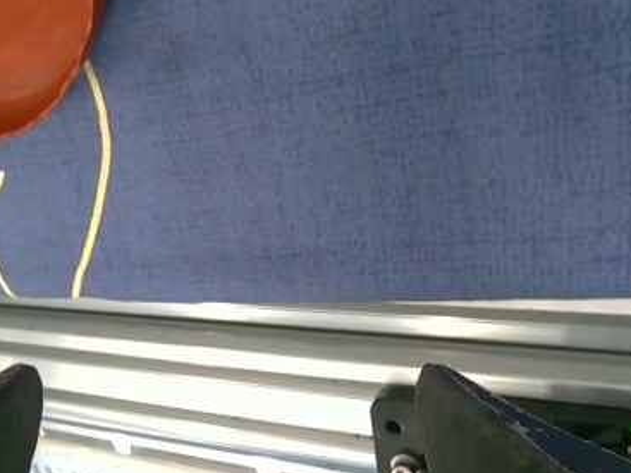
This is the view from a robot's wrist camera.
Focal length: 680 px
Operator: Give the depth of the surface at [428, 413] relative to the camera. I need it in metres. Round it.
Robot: ~0.14 metres
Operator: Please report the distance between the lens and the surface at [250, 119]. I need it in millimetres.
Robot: ~255 millimetres
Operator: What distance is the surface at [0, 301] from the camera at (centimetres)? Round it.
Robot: ~37 centimetres
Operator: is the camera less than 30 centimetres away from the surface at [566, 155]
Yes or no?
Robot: yes
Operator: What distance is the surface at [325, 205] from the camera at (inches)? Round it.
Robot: ~10 inches
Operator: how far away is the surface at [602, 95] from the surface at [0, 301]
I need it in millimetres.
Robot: ~322 millimetres
